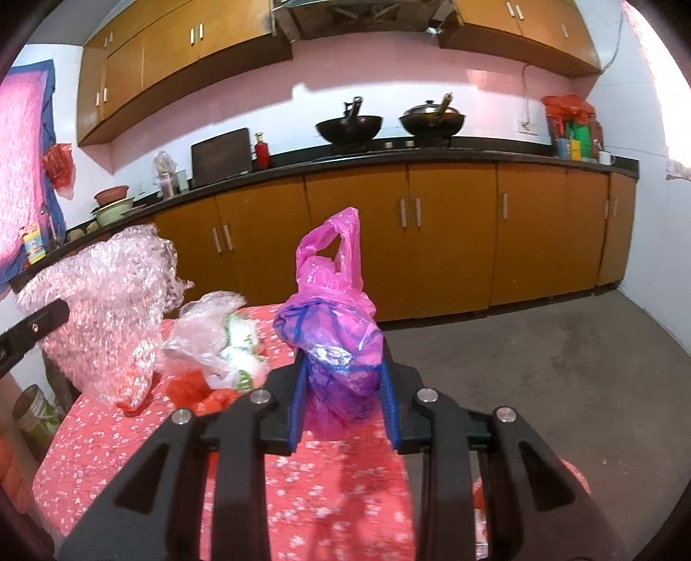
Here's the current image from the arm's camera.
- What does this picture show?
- A black gripper holds a pink and purple plastic bag in a kitchen with brown cabinets, a dark curved countertop with two woks, and a table covered in a red cloth with more plastic bags on it.
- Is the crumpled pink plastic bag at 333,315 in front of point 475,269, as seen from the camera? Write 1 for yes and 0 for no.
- 1
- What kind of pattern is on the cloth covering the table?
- Small white floral-looking print
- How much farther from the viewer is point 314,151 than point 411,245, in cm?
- 34.2 cm
